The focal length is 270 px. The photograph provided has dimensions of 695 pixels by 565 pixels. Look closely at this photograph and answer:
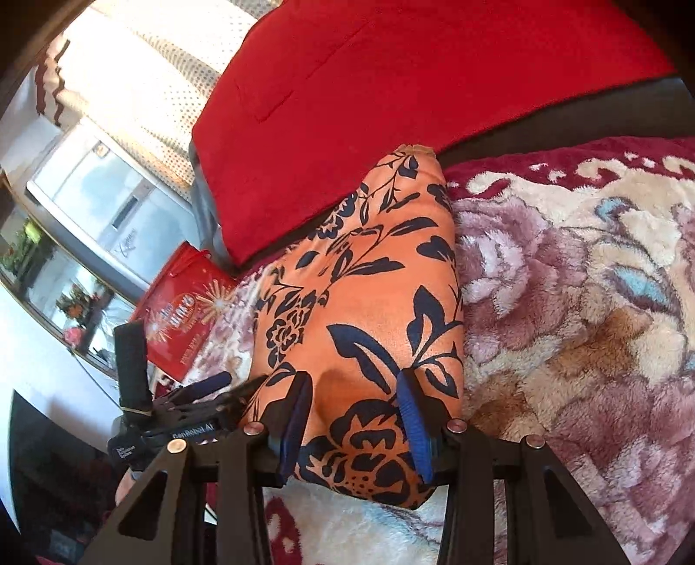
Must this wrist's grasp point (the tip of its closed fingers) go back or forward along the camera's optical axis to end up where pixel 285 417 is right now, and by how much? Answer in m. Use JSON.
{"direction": "back", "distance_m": 0.044}

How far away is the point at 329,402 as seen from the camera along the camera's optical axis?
12.9cm

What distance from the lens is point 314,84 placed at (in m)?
0.301

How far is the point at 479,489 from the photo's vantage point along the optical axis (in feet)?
0.158

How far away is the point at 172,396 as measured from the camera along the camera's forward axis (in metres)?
0.236

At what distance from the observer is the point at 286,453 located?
0.234 ft

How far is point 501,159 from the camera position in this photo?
0.693 feet

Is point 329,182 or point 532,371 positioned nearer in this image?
point 532,371

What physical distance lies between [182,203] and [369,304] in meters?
1.393

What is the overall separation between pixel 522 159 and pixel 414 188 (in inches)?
5.03

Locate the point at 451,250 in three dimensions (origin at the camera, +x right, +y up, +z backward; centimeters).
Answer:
(6.4, 3.4, -15.6)

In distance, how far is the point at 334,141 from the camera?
1.082ft

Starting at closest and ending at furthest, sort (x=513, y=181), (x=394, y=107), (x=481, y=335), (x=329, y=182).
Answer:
(x=481, y=335) < (x=513, y=181) < (x=394, y=107) < (x=329, y=182)

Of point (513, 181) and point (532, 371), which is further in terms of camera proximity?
point (513, 181)

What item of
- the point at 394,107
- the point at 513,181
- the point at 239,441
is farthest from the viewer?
the point at 394,107

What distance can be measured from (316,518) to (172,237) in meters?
1.368

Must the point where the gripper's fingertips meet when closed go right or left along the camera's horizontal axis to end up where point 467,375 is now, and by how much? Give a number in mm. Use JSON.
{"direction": "right", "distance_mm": 65}

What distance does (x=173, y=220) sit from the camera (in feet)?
3.519

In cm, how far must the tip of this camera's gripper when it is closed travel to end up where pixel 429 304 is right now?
5.3

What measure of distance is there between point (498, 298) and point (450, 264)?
0.038 meters

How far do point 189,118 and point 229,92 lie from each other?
53.9 centimetres

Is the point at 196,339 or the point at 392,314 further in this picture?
the point at 196,339

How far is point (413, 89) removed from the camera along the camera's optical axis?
0.226 metres

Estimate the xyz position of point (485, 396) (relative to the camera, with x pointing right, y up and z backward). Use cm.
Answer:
(7.1, -4.8, -12.1)

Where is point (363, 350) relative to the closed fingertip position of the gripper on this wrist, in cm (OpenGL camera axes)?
(0.6, 1.4, -0.3)

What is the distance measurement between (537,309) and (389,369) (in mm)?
92

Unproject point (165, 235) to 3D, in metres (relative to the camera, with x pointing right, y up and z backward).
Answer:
(-0.918, 0.342, -1.052)
